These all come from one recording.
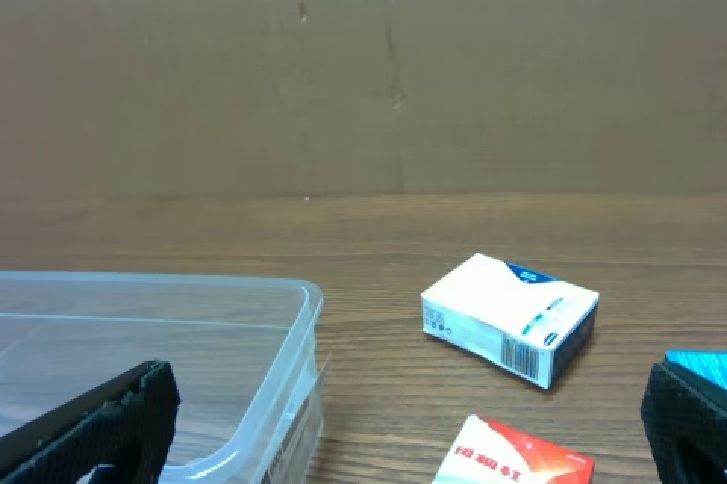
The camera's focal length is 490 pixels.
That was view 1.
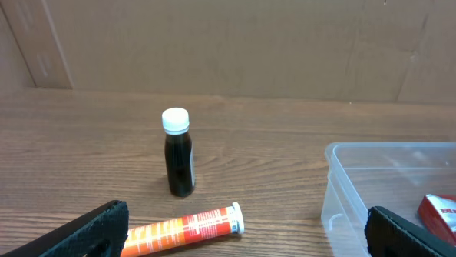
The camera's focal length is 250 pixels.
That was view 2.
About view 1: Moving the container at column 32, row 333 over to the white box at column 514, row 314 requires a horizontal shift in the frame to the right.
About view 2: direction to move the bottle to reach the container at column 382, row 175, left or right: right
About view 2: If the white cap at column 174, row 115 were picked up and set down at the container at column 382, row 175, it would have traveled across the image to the right.
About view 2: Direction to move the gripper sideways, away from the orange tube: right.
